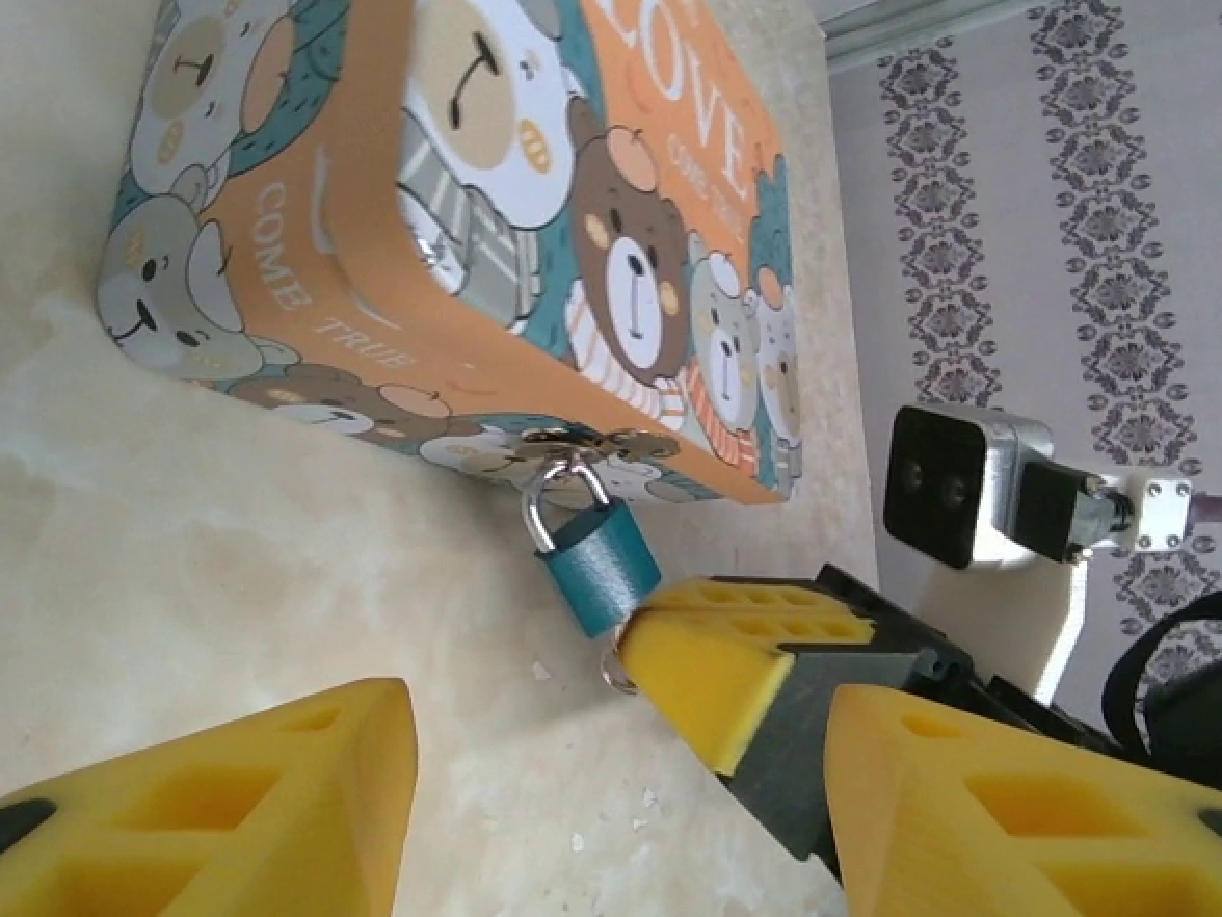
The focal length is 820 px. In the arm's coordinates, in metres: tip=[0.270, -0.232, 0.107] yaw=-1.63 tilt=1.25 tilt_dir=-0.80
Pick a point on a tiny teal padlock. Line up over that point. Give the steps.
Tiny teal padlock: pixel (597, 556)
Going straight down, the gripper lands at: (114, 711)
Gap right in the image ≈ 0.075 m
Gap up in the image ≈ 0.035 m
Image right, in the arm's axes = (cos(yaw), sin(yaw)) = (cos(-1.63), sin(-1.63)) = (-0.059, -0.998)
Image up, in the arm's axes = (-sin(yaw), cos(yaw)) = (0.998, -0.059)
Move = gap right * image right + gap up * image up = 0.075 * (-0.059, -0.998) + 0.035 * (0.998, -0.059) = (0.031, -0.077) m
Goal = tip + move = (0.270, -0.232) + (0.031, -0.077) = (0.301, -0.309) m
Distance to move = sqrt(0.031^2 + (-0.077)^2) = 0.083 m
Lined up already (within 0.02 m)? 0.083 >= 0.02, so no
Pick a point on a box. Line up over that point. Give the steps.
Box: pixel (454, 202)
Going straight down, the gripper lands at: (114, 711)
Gap right in the image ≈ -0.013 m (measured in the arm's xy plane; from this camera angle, the point appears right of the landing spot)
Gap up in the image ≈ 0.068 m
Image right, in the arm's axes = (cos(yaw), sin(yaw)) = (cos(-1.63), sin(-1.63)) = (-0.059, -0.998)
Image up, in the arm's axes = (-sin(yaw), cos(yaw)) = (0.998, -0.059)
Move = gap right * image right + gap up * image up = -0.013 * (-0.059, -0.998) + 0.068 * (0.998, -0.059) = (0.069, 0.009) m
Goal = tip + move = (0.270, -0.232) + (0.069, 0.009) = (0.339, -0.223) m
Distance to move = sqrt(0.069^2 + 0.009^2) = 0.070 m
Lined up already (within 0.02 m)? 0.070 >= 0.02, so no
